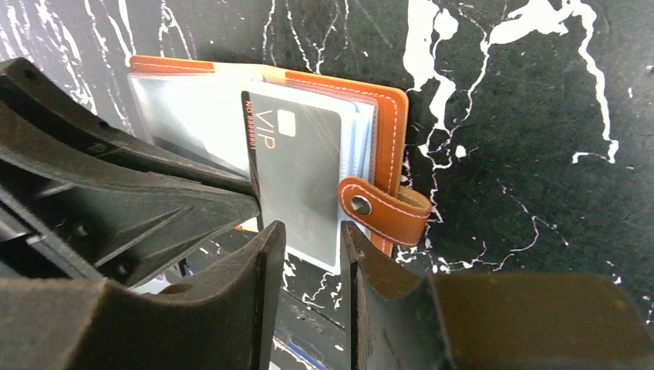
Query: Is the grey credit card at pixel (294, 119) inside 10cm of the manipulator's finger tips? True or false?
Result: true
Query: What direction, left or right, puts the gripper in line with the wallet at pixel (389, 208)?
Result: right
